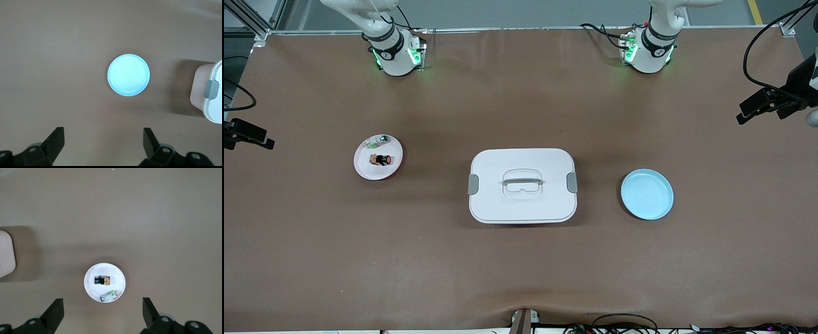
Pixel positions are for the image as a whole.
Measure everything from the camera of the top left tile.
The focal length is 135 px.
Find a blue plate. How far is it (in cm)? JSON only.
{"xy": [129, 75], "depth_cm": 59.9}
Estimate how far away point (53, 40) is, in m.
0.580
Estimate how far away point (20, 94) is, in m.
0.610
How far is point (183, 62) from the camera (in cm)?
60.0
